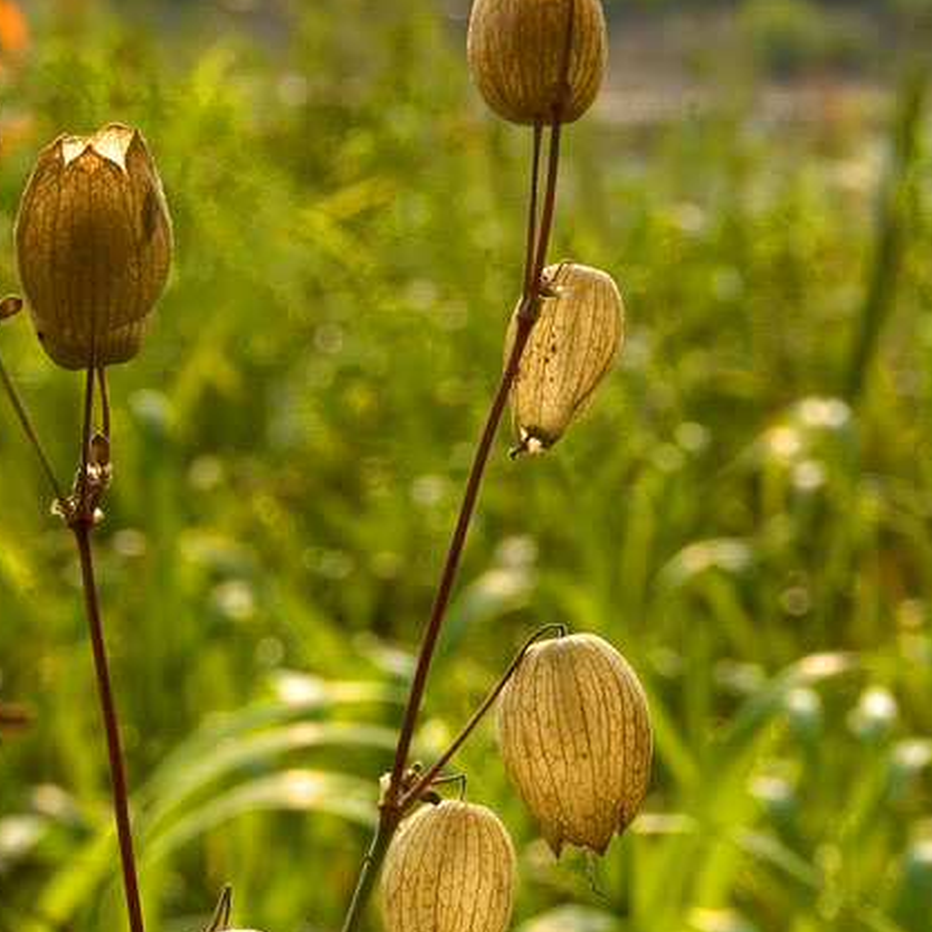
In three-dimensional space, how far apart are pixel (68, 173) and pixel (90, 260), in centimetres? Leave out the unit.
Answer: 0.6
What's the z-distance of the drooping seed pod at (92, 246) from the camera, in centimetres? Leave out the unit.
Answer: 23.7
How far is it from pixel (533, 68) over to the drooping seed pod at (92, 246), in centimetres? Leave out the unit.
Answer: 3.4
Estimate how far from the lens pixel (68, 173) is. Use centimetres. Leave out the unit.
Answer: 23.7
